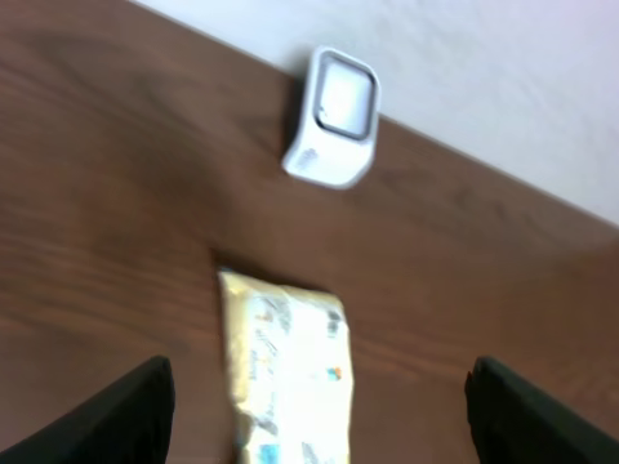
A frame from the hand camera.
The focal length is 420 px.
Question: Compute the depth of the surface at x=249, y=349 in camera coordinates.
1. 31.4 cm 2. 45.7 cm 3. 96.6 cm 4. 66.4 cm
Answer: 1

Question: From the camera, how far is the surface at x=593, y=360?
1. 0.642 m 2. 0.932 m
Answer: 1

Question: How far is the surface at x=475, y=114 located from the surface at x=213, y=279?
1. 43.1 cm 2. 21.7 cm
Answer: 1

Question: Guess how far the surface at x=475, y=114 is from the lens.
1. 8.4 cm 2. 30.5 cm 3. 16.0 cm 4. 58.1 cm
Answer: 4

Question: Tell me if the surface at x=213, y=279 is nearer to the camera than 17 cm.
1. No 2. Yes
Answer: 1

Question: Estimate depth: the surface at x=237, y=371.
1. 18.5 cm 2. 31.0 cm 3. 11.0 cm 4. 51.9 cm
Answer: 2

